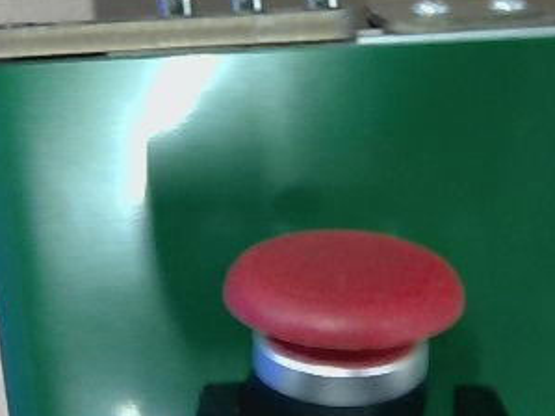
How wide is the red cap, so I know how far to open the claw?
Around 0.039 m, I'd say.
